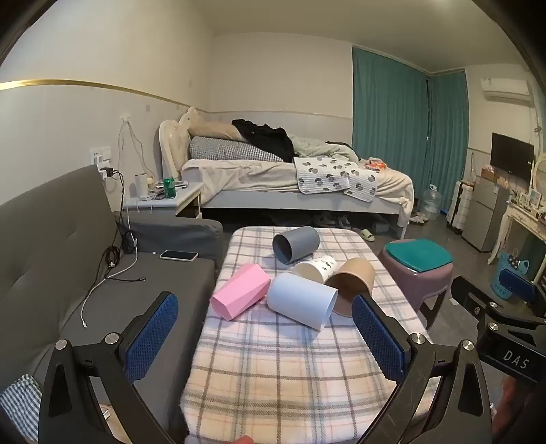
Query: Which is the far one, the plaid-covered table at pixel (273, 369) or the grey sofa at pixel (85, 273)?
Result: The grey sofa.
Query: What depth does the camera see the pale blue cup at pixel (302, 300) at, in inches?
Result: 11.6 inches.
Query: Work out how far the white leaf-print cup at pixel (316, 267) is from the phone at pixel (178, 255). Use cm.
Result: 67.3 centimeters.
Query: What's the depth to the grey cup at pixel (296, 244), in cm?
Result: 46.2 centimeters.
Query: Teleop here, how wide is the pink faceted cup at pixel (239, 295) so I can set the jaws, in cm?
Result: 5.8 centimeters.
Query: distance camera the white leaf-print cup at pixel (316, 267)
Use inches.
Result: 14.1 inches.
